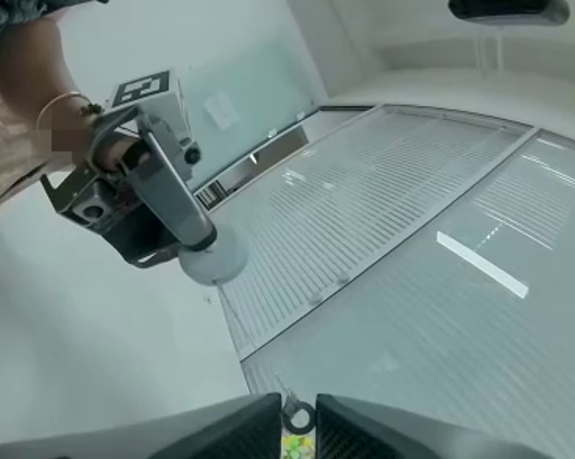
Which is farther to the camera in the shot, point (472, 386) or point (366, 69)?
point (366, 69)

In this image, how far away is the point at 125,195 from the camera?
0.643 feet

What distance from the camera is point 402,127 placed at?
4.265ft

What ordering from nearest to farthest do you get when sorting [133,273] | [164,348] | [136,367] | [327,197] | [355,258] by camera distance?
[136,367] < [164,348] < [133,273] < [355,258] < [327,197]

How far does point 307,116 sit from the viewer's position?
8.078ft

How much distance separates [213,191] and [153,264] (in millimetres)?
2288

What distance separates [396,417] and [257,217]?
1119mm

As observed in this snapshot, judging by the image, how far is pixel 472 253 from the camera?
513mm

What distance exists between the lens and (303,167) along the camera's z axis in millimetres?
1382

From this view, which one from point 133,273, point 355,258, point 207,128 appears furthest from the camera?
point 207,128

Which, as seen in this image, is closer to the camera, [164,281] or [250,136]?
[164,281]

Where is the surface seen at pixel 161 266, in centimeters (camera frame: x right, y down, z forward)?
(-32.5, 8.4, 56.2)

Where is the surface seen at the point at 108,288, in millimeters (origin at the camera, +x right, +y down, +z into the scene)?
(-297, 83, 328)

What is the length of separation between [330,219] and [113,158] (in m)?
0.772

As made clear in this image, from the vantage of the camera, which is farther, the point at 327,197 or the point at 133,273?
the point at 327,197

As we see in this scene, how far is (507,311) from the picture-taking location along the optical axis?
0.368m

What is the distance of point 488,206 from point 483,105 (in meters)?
0.985

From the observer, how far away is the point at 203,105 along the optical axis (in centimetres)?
206.1

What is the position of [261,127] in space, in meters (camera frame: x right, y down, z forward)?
(-0.257, -1.023, 2.328)

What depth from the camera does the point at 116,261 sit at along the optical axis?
398 mm

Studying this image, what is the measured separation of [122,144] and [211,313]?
0.551 m

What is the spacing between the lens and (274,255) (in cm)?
86.8

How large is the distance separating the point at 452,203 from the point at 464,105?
0.995 metres
